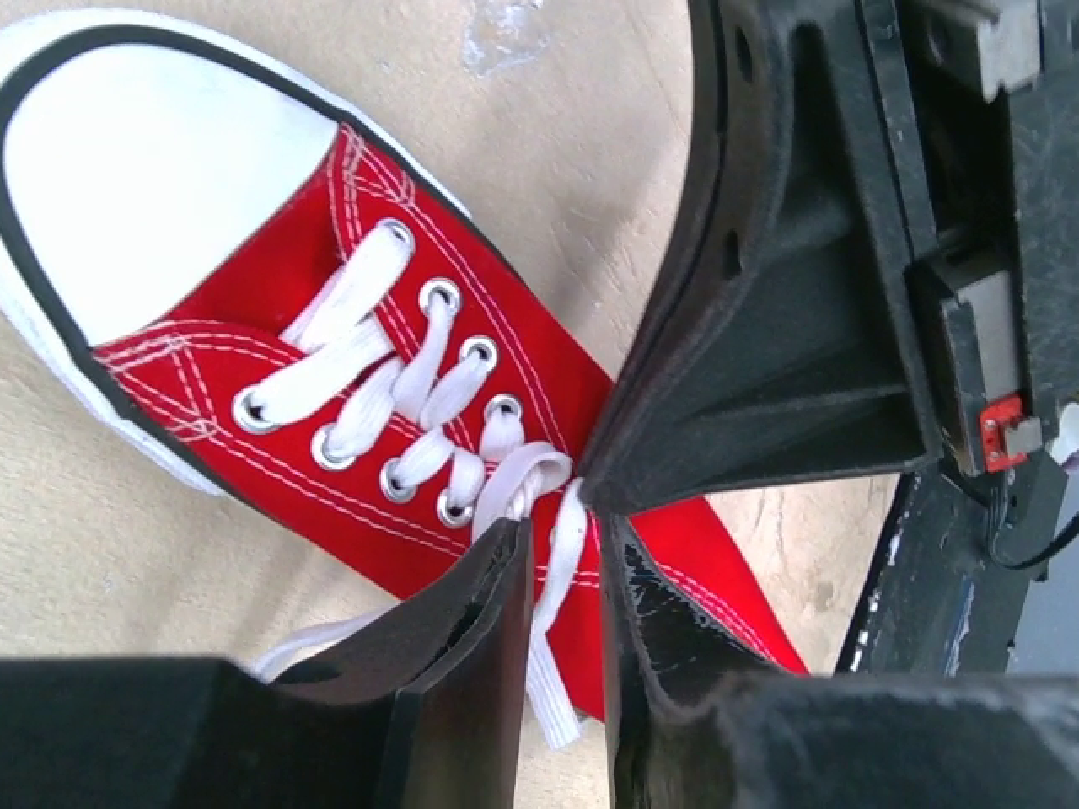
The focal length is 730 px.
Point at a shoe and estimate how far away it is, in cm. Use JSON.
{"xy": [231, 262], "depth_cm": 13.7}
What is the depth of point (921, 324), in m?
0.124
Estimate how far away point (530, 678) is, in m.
0.177
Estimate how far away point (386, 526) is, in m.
0.155
